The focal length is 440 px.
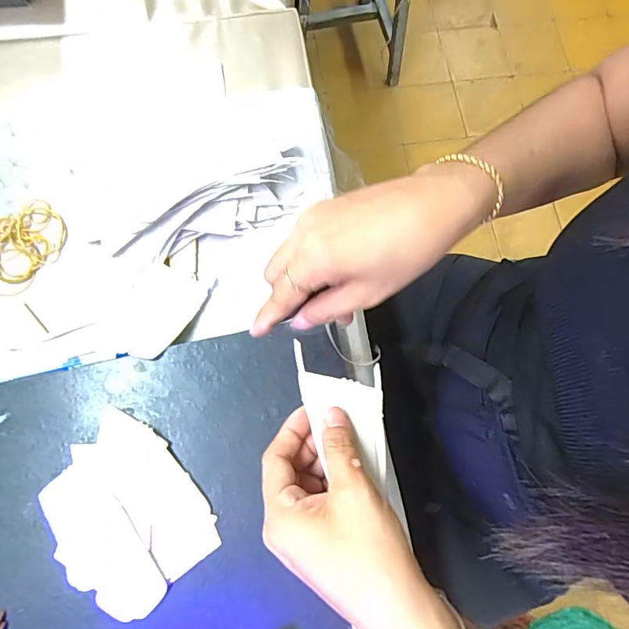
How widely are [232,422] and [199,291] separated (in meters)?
0.120

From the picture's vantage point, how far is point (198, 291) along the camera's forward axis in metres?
0.392

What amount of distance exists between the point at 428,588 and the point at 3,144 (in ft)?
1.640

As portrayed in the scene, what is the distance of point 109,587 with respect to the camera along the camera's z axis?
0.311 metres

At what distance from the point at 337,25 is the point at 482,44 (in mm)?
485

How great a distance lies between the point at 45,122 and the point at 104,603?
0.421m

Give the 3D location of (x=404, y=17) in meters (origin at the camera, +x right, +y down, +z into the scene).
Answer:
(0.229, -0.754, 1.118)

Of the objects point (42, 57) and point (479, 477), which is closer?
point (479, 477)

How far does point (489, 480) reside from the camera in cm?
40.1

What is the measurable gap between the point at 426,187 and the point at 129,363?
262mm

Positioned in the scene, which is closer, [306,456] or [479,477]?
[306,456]

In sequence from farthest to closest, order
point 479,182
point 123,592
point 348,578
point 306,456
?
point 123,592
point 306,456
point 479,182
point 348,578

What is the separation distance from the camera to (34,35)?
0.462 metres

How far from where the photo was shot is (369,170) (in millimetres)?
1260

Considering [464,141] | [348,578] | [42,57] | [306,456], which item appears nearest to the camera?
[348,578]

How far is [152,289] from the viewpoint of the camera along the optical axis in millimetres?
388

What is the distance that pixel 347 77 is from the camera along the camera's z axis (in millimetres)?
1302

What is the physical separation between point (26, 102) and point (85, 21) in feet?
0.377

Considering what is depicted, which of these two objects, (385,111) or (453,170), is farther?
(385,111)

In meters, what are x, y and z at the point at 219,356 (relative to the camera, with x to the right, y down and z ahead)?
(-0.078, 0.035, 0.359)

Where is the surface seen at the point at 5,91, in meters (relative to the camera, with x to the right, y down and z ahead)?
(-0.306, -0.220, 0.434)

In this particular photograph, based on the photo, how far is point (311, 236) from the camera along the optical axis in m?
0.241

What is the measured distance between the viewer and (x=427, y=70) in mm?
1356
